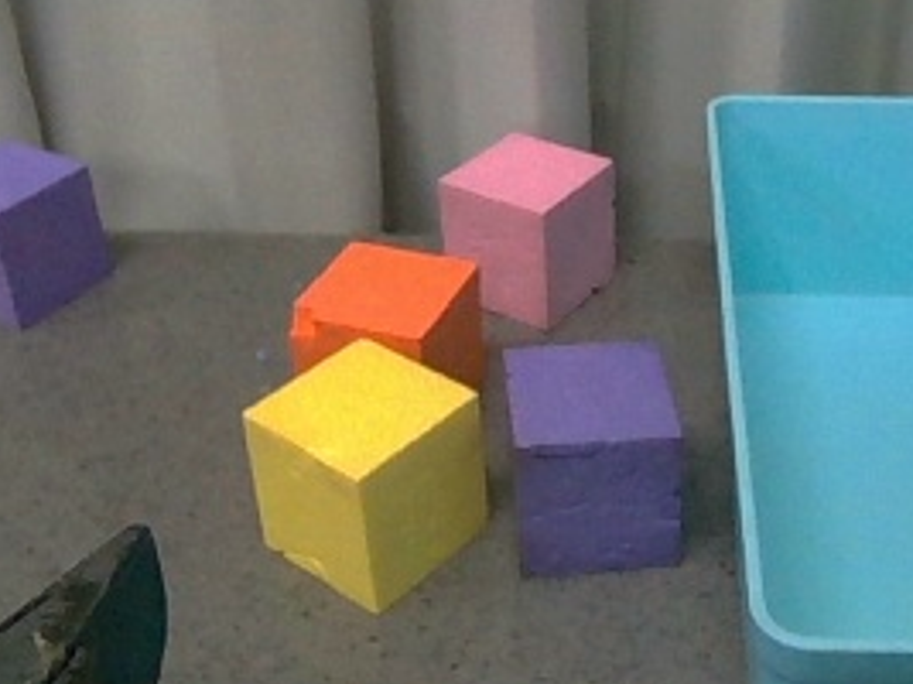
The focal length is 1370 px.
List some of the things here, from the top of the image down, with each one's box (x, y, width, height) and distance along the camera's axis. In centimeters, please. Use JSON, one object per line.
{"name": "pink cube", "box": [438, 133, 178, 195], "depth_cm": 60.6}
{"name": "orange cube", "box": [291, 243, 195, 147], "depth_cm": 53.3}
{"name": "yellow cube", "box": [243, 339, 246, 273], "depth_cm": 44.7}
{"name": "purple cube", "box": [503, 342, 181, 233], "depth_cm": 45.8}

